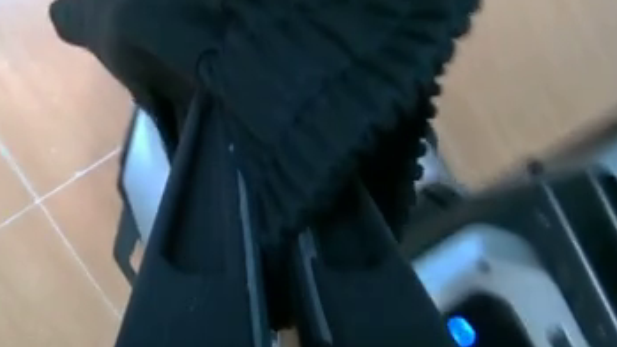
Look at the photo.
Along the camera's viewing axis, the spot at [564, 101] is 55 inches out.
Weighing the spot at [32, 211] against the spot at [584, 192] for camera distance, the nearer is the spot at [584, 192].
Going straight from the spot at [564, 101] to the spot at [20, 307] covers 50 inches.
